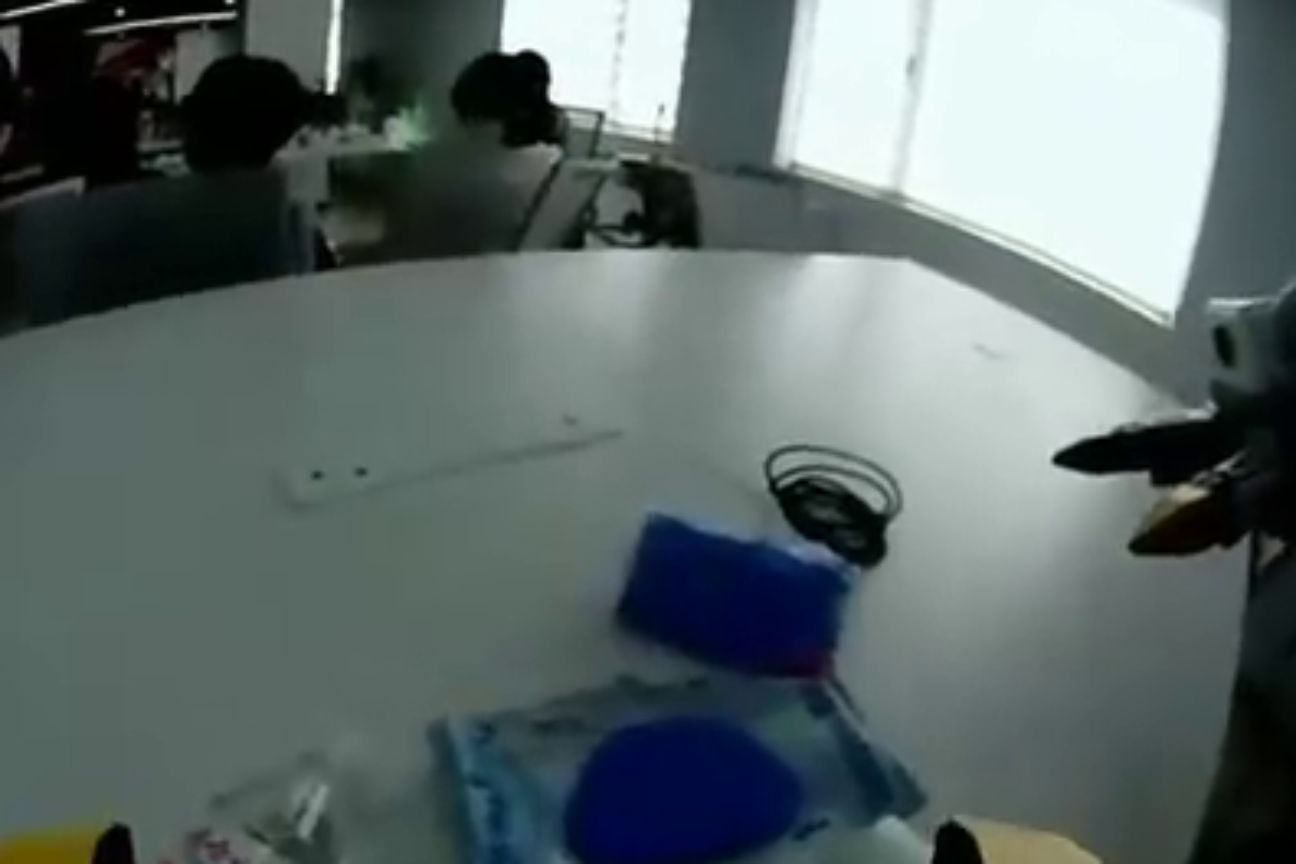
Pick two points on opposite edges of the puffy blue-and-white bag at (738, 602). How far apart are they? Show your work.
Real span ~ 13.1 cm
Opposite edges: (627, 577), (840, 625)
Span in pixels = sqrt((840 - 627)**2 + (625 - 577)**2) = 218 px
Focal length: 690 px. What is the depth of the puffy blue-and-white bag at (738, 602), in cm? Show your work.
Distance from the camera = focal length * real span / span in pixels = 690 * 13.1 / 218 = 41.5 cm
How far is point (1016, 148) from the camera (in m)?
1.72
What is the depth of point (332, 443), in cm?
53.9
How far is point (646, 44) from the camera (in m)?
2.88
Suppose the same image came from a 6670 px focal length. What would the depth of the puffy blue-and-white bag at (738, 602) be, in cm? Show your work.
Distance from the camera = focal length * real span / span in pixels = 6670 * 13.1 / 218 = 400.8 cm
